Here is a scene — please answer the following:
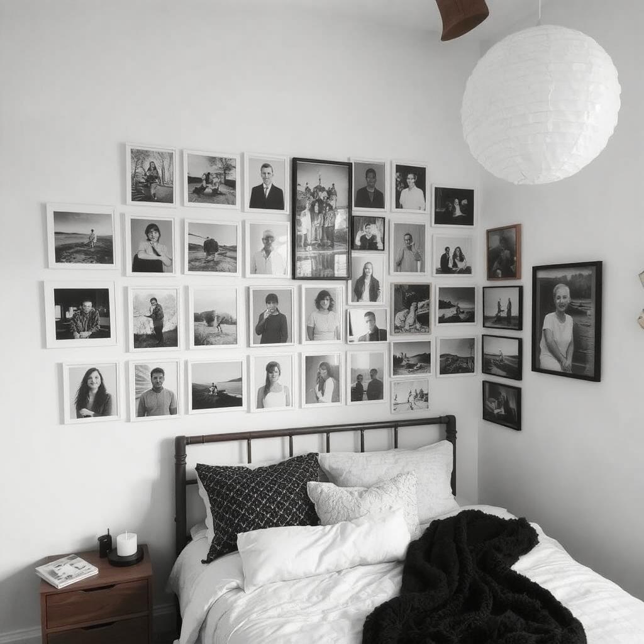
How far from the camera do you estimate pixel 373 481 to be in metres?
2.65

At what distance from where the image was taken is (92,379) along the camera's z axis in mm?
2531

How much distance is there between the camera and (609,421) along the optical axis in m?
2.48

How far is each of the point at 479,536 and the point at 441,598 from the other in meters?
0.51

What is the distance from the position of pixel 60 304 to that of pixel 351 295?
54.8 inches

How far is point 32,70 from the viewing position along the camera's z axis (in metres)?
2.42

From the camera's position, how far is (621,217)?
2.39 meters

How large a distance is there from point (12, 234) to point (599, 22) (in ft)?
8.78

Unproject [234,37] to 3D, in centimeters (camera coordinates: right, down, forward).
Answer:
(-42, -136, 271)

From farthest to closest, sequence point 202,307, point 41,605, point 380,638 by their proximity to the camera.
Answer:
point 202,307 > point 41,605 > point 380,638

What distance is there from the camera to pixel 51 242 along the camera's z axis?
96.2 inches

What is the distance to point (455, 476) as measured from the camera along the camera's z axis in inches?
123

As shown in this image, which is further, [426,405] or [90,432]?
[426,405]

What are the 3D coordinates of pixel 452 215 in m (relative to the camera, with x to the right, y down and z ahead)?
(0.73, -0.59, 3.15)

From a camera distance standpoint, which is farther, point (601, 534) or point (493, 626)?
point (601, 534)

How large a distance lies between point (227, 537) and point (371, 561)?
598mm

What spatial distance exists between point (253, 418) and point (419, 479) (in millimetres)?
859

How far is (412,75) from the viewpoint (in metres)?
3.04

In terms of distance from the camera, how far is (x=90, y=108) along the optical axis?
2.50 m

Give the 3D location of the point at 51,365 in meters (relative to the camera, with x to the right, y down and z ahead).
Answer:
(-1.18, 0.19, 2.48)

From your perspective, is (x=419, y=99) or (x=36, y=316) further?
(x=419, y=99)

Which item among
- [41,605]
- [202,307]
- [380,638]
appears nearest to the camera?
[380,638]

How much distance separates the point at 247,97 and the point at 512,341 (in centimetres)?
183
